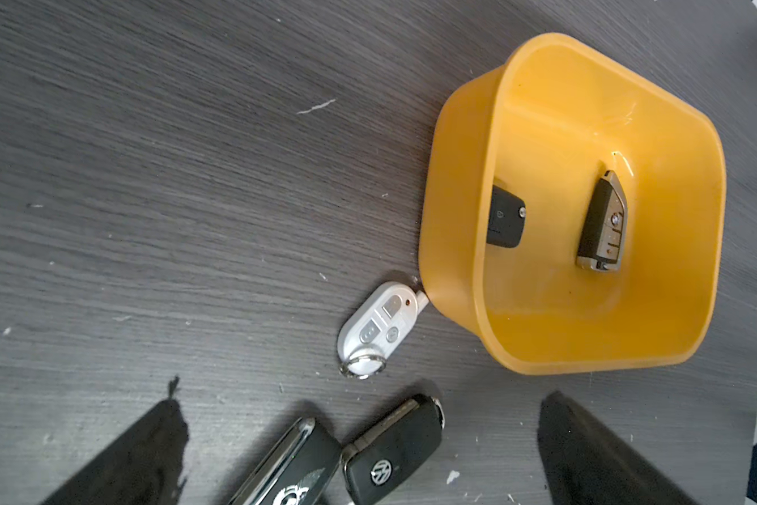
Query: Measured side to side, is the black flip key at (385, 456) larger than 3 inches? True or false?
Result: False.
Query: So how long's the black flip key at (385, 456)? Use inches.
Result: About 2.6 inches.
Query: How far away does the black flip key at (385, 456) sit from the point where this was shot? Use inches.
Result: About 8.3 inches.
